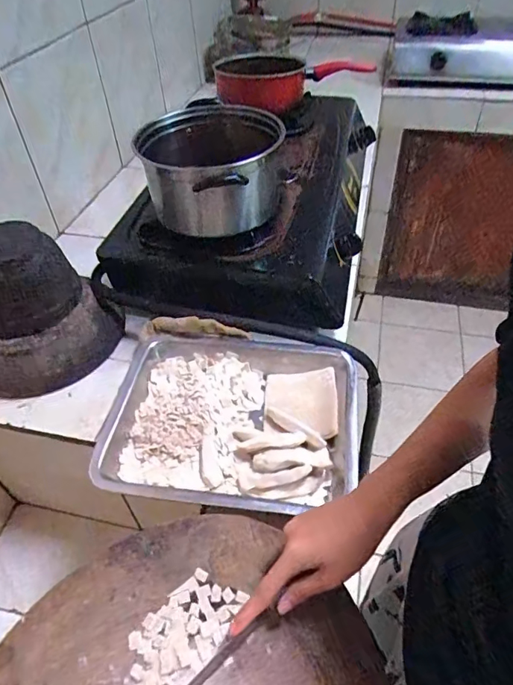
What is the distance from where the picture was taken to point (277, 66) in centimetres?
96.1

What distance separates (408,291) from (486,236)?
1.187ft

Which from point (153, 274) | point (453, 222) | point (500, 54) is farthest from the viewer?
point (453, 222)

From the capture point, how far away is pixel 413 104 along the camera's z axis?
152.4 centimetres

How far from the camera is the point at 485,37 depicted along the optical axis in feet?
5.286

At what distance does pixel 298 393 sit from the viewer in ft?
2.126

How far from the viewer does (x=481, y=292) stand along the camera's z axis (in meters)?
1.998

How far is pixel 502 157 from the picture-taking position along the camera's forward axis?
1658 mm

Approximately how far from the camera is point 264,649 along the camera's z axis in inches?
15.58

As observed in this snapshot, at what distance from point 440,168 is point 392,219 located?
9.23 inches

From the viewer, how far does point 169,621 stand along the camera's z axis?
412 millimetres

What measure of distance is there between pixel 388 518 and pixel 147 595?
230 mm

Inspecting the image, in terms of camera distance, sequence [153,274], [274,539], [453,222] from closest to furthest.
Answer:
[274,539] < [153,274] < [453,222]

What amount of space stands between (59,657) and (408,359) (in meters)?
1.629

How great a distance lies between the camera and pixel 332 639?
15.74 inches

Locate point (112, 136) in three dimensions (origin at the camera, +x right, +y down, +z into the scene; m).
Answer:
(-0.445, -0.639, 1.454)

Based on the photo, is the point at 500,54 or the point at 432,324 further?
the point at 432,324

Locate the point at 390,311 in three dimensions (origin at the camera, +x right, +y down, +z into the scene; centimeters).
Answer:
(55.7, -12.9, 195.5)

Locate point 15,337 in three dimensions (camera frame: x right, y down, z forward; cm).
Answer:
(-33.6, -0.7, 65.5)

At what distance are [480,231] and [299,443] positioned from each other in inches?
64.57

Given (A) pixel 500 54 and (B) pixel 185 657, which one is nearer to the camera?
(B) pixel 185 657

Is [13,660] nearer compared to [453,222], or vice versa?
[13,660]

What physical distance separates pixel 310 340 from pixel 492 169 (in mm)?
1406
